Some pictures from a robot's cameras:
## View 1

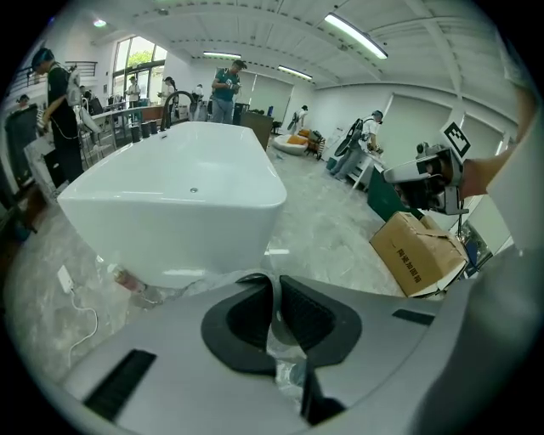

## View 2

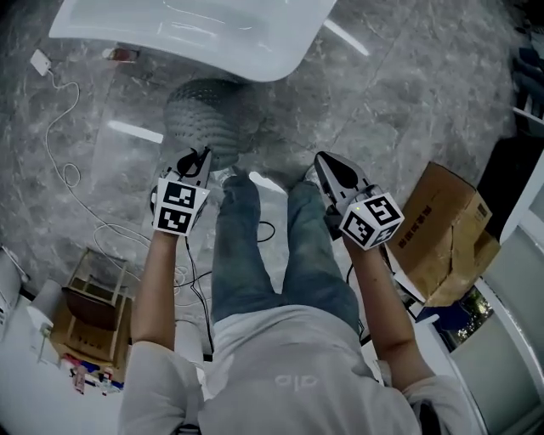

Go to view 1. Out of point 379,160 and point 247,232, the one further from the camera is point 379,160.
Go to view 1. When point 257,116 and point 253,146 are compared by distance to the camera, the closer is point 253,146.
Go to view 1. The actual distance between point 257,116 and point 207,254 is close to 2218 mm.
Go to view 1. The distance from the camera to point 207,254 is 364 mm.
